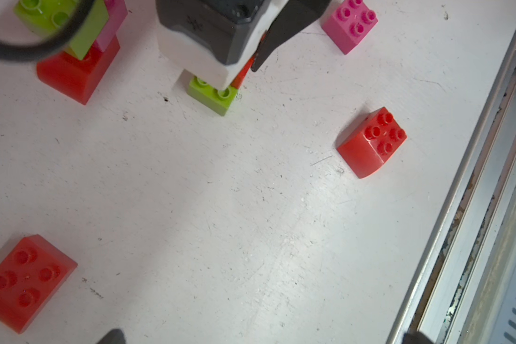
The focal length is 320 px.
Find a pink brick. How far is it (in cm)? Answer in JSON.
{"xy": [351, 21], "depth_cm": 25.6}
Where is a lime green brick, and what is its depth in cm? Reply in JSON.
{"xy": [217, 100], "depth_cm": 22.4}
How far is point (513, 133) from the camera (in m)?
0.315
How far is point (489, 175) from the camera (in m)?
0.303
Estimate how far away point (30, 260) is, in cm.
18.2
